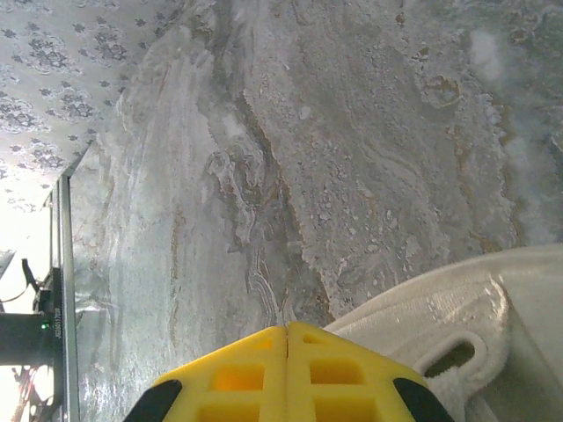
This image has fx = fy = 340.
[INFO] point (272,40) camera depth: 11.8in
[INFO] point (234,322) vs point (181,232) nearer: point (234,322)
[INFO] far object point (391,385) vs point (328,46): point (328,46)
[INFO] point (531,373) camera depth: 3.5in
